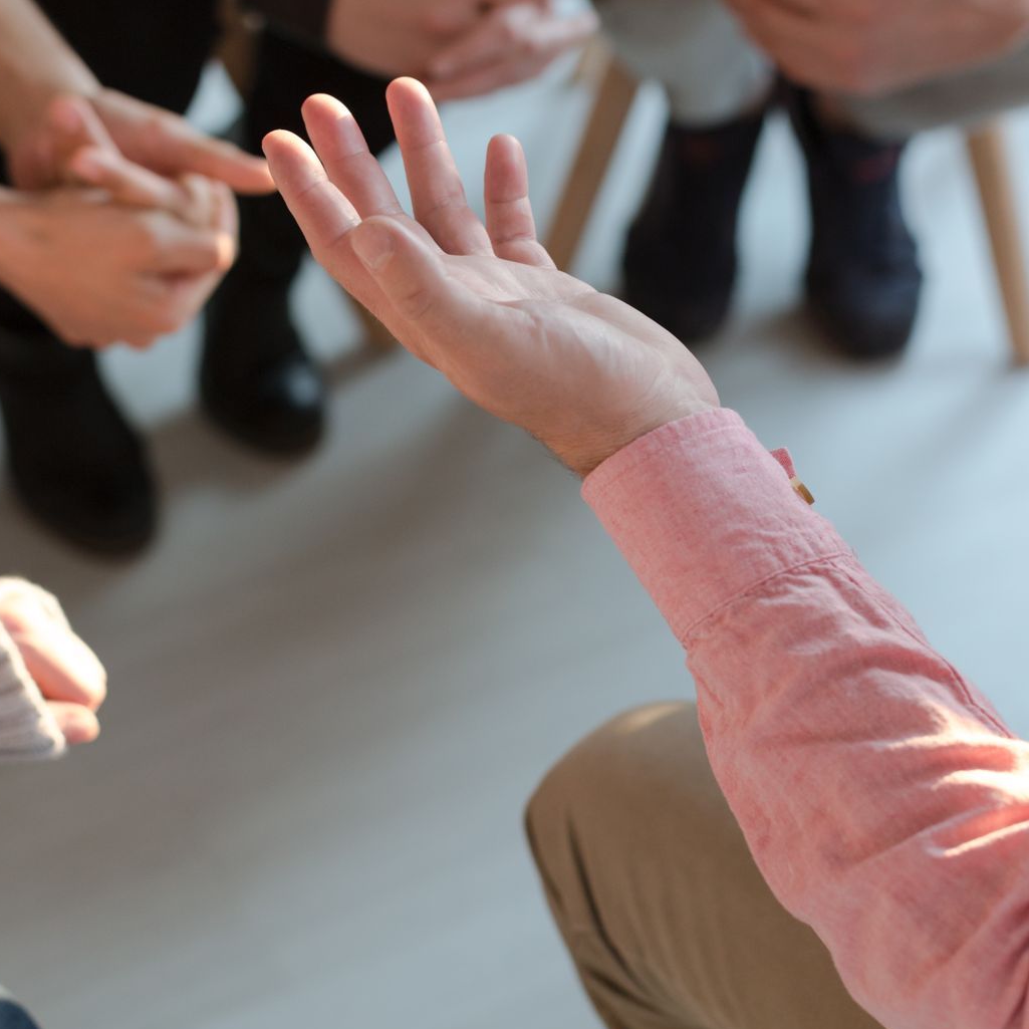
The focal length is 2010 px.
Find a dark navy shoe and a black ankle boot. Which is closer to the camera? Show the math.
Dark navy shoe: at (855, 237), depth ≈ 153.1 cm
Black ankle boot: at (63, 432), depth ≈ 138.9 cm
Comparison: 138.9 < 153.1
Closer: black ankle boot
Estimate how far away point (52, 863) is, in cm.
127.4
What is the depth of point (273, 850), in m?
1.277
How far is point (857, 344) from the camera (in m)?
1.534
